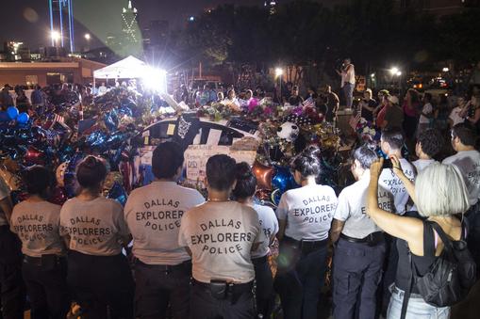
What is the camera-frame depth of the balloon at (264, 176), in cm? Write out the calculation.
Edge pixels: (258, 161), (258, 188)
Real size across the line of sight ≈ 34.6 cm
Size in the image = 188 − 161 = 27 px
Focal length ≈ 430 px
Depth = focal length × real size / size in the image = 430 × 34.6 / 27 = 551.0 cm
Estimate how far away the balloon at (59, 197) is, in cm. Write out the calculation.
Edge pixels: (58, 187), (58, 205)
Real size across the line of sight ≈ 23.0 cm
Size in the image = 205 − 187 = 18 px
Depth = focal length × real size / size in the image = 430 × 23.0 / 18 = 549.4 cm
